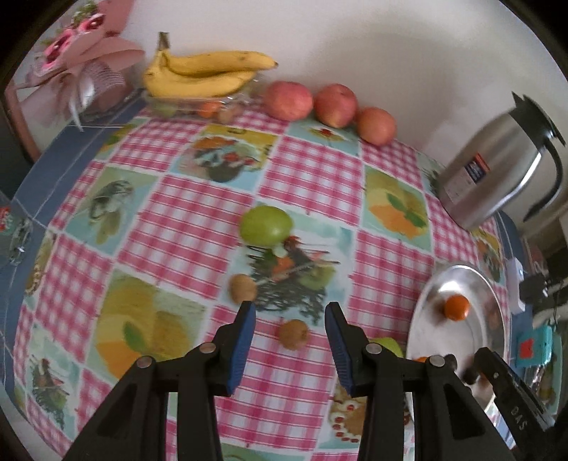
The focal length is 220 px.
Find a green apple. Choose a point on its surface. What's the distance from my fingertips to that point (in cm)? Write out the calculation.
Where the fingertips would meet: at (287, 306), depth ≈ 13.1 cm
Green apple: at (266, 225), depth ≈ 19.2 cm
Forward = object depth - fingertip depth = 19.2 - 13.1 = 6.1 cm
Right of the fingertips ≈ -1.9 cm
Down from the fingertips ≈ -5.6 cm
Straight-line distance = sqrt(forward^2 + right^2 + down^2) = sqrt(6.1^2 + (-1.9)^2 + (-5.6)^2) = 8.5 cm
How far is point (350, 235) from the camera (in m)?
0.239
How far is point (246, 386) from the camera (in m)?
0.160
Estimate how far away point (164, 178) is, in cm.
22.8
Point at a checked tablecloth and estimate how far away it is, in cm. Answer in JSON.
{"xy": [199, 220], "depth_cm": 21.6}
